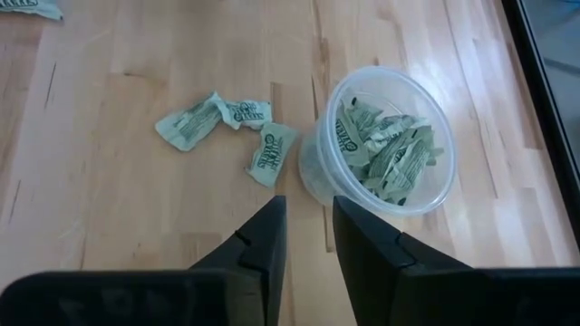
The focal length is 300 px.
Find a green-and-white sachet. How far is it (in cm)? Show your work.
Position in the image: (278, 135)
Opposite edges: (257, 181), (282, 125)
Apparent span = sqrt((282 - 257)^2 + (181 - 125)^2) = 61 px
Real span ≈ 5.3 cm
Depth = focal length * real span / apparent span = 300 * 5.3 / 61 = 26.1 cm
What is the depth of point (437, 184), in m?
0.207
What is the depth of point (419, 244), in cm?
6.9
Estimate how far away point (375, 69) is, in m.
0.208
